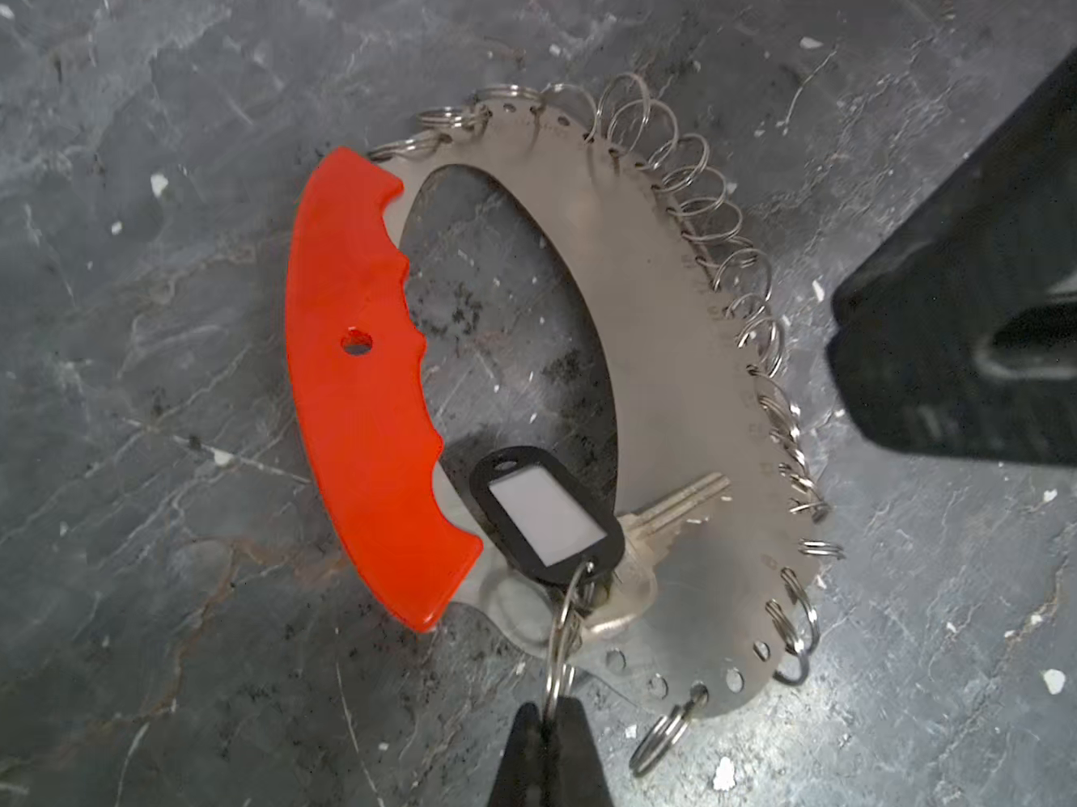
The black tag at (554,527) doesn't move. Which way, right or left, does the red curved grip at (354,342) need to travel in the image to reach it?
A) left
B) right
B
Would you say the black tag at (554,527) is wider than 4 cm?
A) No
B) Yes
A
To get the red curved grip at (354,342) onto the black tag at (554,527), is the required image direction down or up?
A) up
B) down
B
